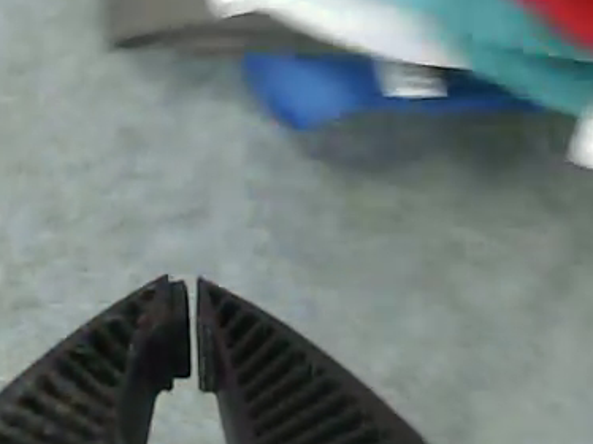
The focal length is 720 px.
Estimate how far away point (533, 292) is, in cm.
23.8
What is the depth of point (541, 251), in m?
0.239
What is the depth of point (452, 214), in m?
0.234
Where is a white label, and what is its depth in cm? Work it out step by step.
Pixel: (400, 80)
Edge pixels: (379, 80), (443, 80)
Size in the image = 443 − 379 = 64 px
Physical size ≈ 1.8 cm
Distance from the camera = focal length × physical size / size in the image = 720 × 1.8 / 64 = 20.2 cm
